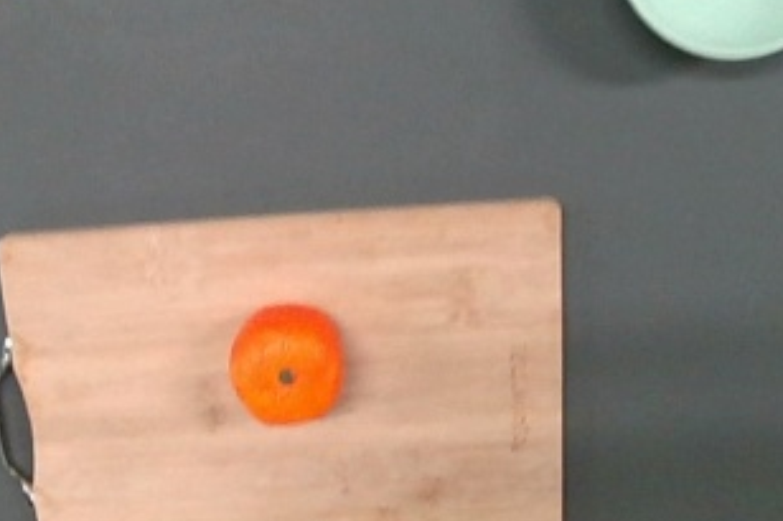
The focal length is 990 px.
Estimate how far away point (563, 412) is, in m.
0.603
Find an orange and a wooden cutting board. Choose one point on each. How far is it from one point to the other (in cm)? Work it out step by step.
Orange: pixel (288, 364), depth ≈ 53.5 cm
Wooden cutting board: pixel (461, 448), depth ≈ 60.9 cm
Gap in the image plane ≈ 11.9 cm
Depth gap = 60.9 - 53.5 = 7.4 cm
Total distance = sqrt(gap in the image plane^2 + depth gap^2) = sqrt(11.9^2 + 7.4^2) = 14.0 cm
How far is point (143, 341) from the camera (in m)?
0.591
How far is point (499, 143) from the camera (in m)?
0.575
